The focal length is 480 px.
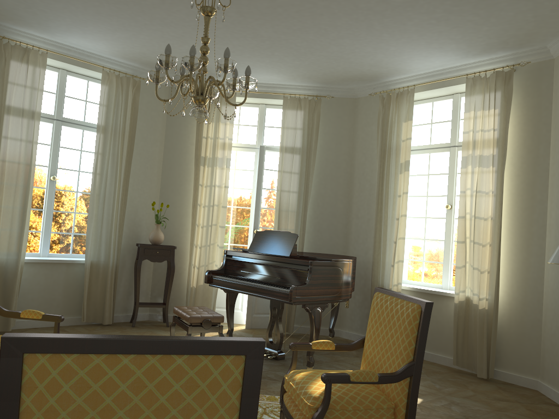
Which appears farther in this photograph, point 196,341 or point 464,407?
point 464,407

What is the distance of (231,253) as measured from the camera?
5.81 meters

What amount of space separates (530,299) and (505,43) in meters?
2.73

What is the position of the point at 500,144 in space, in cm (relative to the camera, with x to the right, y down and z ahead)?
(245, -72, 536)

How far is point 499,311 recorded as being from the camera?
5342 mm

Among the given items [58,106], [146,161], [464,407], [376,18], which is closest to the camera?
[464,407]

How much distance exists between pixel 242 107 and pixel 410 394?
18.9ft

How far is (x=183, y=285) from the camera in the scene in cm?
711

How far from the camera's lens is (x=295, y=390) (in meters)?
2.71

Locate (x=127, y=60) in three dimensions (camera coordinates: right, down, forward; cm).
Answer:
(-207, -203, 658)

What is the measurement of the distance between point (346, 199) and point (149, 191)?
2895 millimetres

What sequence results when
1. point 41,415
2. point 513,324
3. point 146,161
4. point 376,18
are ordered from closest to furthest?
point 41,415 < point 376,18 < point 513,324 < point 146,161

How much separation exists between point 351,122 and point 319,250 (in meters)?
1.94

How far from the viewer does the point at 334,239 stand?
278 inches

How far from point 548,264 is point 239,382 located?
463 cm

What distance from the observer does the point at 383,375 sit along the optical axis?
2507mm

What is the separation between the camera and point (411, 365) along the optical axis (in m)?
2.57

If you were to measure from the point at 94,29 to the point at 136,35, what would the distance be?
1.53 feet

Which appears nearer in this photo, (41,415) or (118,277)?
(41,415)

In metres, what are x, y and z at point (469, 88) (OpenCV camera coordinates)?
(2.22, -1.41, 5.66)

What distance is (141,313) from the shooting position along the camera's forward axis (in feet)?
23.1

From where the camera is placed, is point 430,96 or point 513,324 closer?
point 513,324

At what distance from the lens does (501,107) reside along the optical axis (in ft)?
17.6
